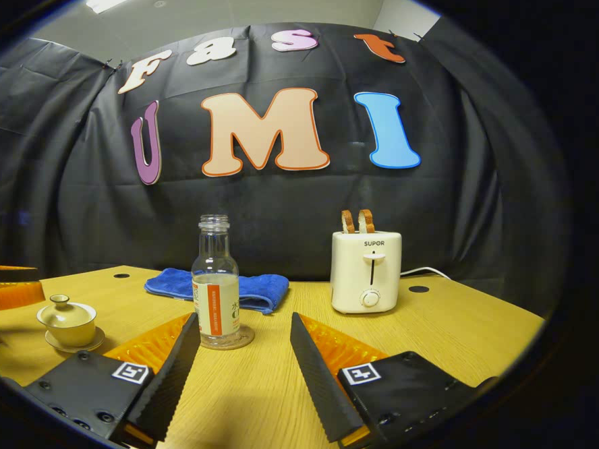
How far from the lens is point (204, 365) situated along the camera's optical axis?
0.186 metres

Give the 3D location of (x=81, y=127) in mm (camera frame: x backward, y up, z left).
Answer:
(-560, 595, 1074)

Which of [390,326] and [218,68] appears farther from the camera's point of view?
[218,68]

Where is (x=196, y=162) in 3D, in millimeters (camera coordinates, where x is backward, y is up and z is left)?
(-579, 217, 304)

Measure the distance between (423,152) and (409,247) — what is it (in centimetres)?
31.3

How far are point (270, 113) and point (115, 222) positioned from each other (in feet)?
2.417

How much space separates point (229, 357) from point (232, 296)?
0.311 ft

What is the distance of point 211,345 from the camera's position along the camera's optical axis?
22.7 cm

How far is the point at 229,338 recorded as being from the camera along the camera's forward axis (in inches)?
9.52

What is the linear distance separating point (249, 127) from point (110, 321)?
0.645m

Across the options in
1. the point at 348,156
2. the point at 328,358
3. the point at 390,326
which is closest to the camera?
the point at 328,358

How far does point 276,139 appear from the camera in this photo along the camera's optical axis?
562 millimetres

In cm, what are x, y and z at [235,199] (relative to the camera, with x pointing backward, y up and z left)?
(-58.1, 8.1, 17.8)

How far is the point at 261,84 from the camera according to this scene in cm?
57.1

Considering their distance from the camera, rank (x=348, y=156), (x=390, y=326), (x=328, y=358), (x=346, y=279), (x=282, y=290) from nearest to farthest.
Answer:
(x=328, y=358)
(x=390, y=326)
(x=346, y=279)
(x=282, y=290)
(x=348, y=156)

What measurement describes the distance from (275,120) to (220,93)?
0.251 m

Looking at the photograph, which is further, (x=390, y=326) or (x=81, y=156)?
(x=81, y=156)

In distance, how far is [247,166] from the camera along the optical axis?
57.1cm

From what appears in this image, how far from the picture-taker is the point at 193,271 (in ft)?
0.785

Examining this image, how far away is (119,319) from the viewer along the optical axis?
24.7cm

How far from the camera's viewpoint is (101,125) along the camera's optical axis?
0.608 m

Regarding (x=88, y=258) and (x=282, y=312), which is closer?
(x=282, y=312)

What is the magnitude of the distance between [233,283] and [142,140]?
0.746 m
